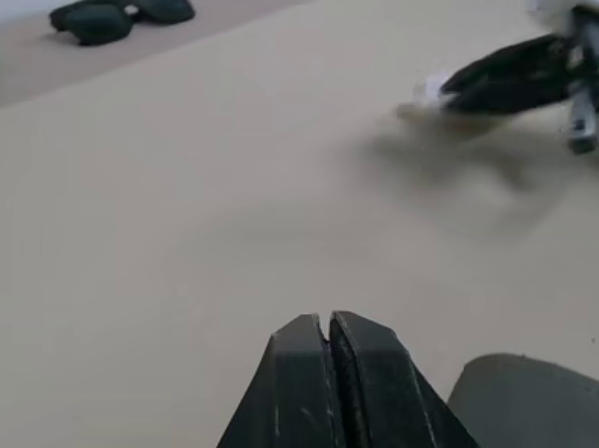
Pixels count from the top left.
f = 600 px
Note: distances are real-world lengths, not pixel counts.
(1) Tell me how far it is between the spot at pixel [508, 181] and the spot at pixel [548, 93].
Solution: 5 cm
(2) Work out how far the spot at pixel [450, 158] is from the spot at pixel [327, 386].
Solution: 29 cm
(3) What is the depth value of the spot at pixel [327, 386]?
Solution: 7 cm
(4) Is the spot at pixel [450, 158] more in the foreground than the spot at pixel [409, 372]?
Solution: no
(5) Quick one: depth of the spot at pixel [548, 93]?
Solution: 34 cm
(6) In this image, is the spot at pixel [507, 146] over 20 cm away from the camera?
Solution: yes
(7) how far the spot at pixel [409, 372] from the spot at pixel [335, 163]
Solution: 28 cm
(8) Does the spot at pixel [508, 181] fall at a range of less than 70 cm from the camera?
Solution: yes
